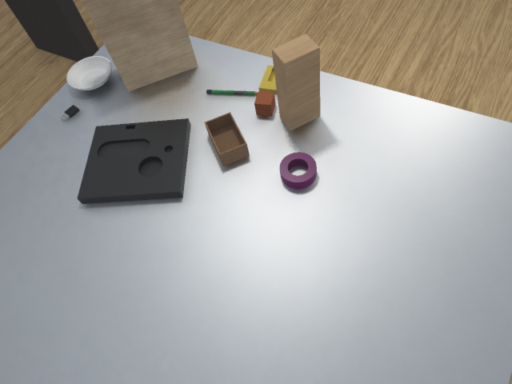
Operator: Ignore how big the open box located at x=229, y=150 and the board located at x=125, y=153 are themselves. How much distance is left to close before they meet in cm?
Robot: Approximately 3.3cm
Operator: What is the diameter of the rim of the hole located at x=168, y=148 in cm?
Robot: Approximately 1.5cm
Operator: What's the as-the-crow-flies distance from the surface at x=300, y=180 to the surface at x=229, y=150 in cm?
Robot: Approximately 12.6cm
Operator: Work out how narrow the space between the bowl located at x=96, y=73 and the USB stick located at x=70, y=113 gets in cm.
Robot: Approximately 3.2cm
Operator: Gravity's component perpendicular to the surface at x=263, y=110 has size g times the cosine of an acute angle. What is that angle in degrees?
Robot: Approximately 90 deg
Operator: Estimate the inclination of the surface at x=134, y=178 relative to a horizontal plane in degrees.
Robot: Approximately 0 deg
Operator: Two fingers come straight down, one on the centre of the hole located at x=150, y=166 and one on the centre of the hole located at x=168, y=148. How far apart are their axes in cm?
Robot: Approximately 4.3cm
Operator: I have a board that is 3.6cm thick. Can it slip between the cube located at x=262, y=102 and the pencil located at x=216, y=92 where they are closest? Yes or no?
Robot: No
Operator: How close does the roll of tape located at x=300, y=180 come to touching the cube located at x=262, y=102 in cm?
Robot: Approximately 10.3cm
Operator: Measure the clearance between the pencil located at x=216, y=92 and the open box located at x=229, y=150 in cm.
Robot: Approximately 6.8cm
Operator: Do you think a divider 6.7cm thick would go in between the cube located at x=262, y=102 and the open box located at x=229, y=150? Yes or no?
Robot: No
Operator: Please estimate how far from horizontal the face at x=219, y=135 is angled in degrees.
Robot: Approximately 0 deg
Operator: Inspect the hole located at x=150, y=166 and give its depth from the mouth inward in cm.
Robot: Approximately 1.0cm
